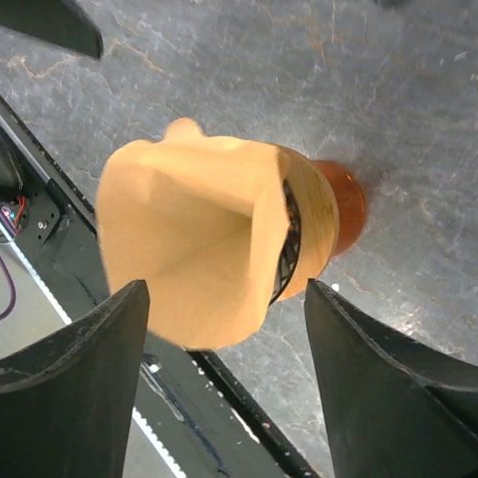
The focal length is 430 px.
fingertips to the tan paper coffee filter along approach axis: 8.5 centimetres.
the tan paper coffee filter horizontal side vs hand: Left.
